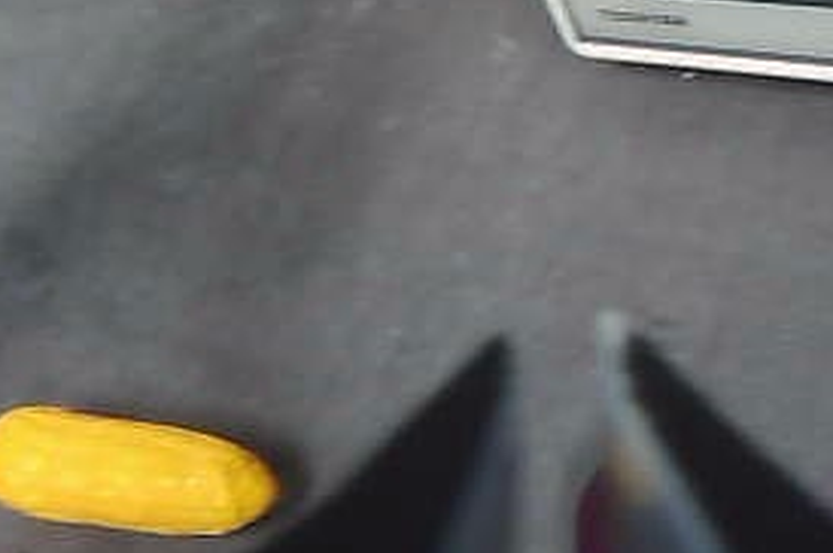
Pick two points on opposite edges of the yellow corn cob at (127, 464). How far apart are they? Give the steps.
Physical size ≈ 4.1 cm
Edge pixels: (117, 527), (135, 419)
Size in pixels = √((135 − 117)² + (527 − 419)²) = 109 px
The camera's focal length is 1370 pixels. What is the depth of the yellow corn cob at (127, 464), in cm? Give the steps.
Distance = focal length × physical size / size in pixels = 1370 × 4.1 / 109 = 51.5 cm
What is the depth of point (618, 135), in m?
0.620
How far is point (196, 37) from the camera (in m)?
0.746
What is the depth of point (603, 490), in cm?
49.4
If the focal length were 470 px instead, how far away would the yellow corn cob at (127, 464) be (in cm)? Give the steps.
Distance = focal length × physical size / size in pixels = 470 × 4.1 / 109 = 17.7 cm
